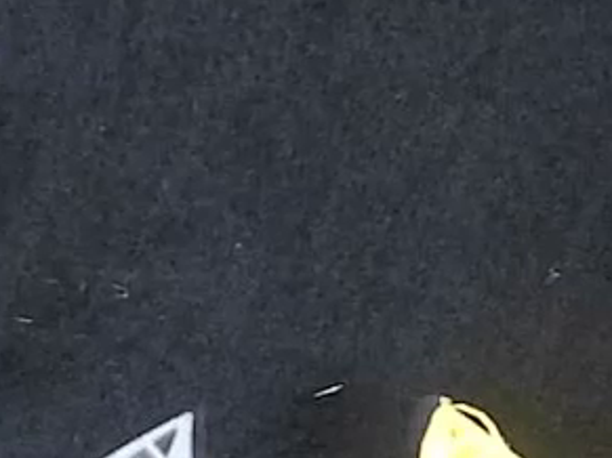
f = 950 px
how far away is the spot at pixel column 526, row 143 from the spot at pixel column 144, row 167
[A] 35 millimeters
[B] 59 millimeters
[B] 59 millimeters
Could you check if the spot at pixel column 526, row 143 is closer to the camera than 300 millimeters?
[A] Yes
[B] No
[A] Yes
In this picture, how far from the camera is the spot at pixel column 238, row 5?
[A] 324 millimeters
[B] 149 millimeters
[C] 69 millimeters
[B] 149 millimeters
